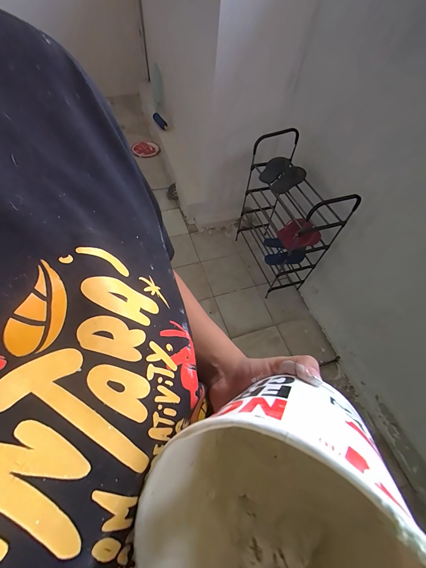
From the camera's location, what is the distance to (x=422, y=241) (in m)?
1.117

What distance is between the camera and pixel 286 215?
143.3 centimetres

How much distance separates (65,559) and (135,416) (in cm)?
6.1

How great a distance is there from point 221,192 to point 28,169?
195.9 centimetres

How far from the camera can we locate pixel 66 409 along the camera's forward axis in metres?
0.124

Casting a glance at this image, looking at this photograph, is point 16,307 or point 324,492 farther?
point 324,492

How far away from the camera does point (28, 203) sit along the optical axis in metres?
0.123

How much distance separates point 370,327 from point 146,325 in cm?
164.3

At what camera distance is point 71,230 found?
13.5 centimetres

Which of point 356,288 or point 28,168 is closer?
point 28,168

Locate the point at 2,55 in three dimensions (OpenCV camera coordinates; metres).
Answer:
(-0.111, -0.121, 0.132)

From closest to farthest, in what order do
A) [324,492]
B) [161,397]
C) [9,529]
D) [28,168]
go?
[9,529]
[28,168]
[161,397]
[324,492]

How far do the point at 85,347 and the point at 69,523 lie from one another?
0.259 ft

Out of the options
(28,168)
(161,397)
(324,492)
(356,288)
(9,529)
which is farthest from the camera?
(356,288)

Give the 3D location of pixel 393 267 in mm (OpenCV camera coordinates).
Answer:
(918, -84, 1272)

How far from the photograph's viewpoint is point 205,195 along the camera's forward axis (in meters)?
2.122

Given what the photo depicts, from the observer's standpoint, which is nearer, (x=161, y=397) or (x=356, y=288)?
(x=161, y=397)

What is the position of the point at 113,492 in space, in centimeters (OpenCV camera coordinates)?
(-5.1, 10.8, 12.9)

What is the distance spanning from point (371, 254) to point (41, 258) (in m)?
1.491

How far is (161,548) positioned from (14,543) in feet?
0.314

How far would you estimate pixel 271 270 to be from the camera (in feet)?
5.504

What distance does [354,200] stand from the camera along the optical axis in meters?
1.104

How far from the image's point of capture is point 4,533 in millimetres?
102
